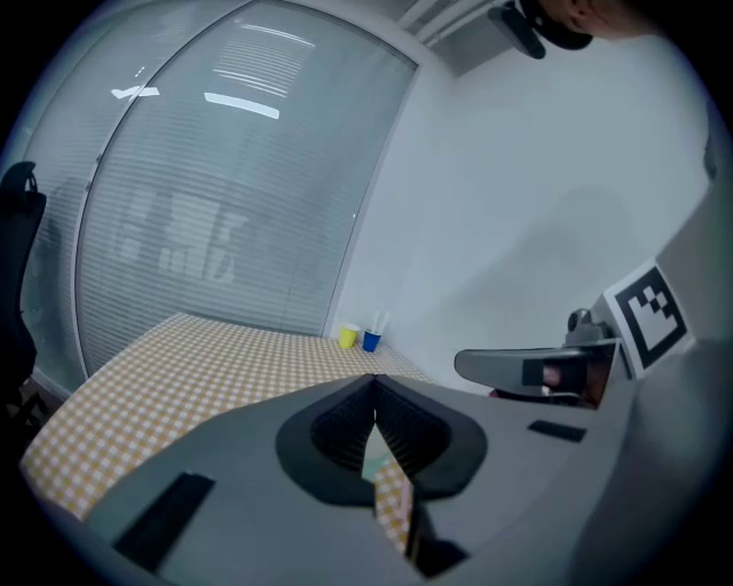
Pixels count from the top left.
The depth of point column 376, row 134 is 56 centimeters.
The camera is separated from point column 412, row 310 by 67 centimeters.
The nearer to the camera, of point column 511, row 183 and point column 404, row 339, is point column 511, row 183.
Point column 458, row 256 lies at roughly 51 centimeters from the camera.
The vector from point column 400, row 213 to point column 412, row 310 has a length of 40 centimeters.
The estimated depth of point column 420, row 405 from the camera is 7 centimeters.
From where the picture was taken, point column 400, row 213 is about 66 centimeters away.
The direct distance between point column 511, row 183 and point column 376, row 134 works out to 54 centimeters.
